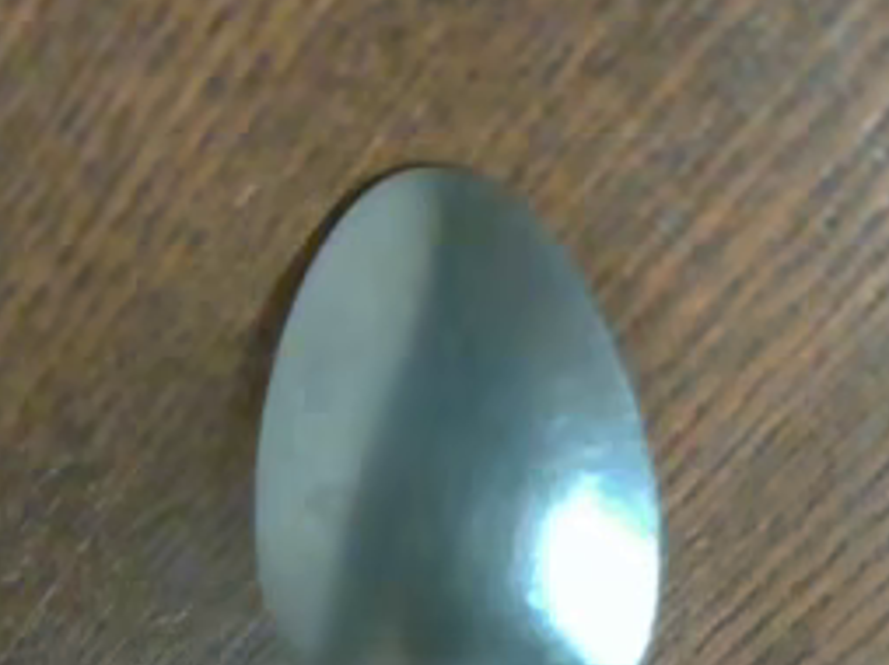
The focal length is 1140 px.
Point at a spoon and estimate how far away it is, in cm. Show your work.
Position in the image: (456, 474)
Opposite edges: (274, 612), (652, 612)
Apparent span = 652 − 274 = 378 px
True span ≈ 2.9 cm
Distance from the camera = focal length × true span ÷ apparent span = 1140 × 2.9 ÷ 378 = 8.7 cm
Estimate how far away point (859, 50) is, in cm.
7.4
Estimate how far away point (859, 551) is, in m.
0.087
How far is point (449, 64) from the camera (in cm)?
7.4
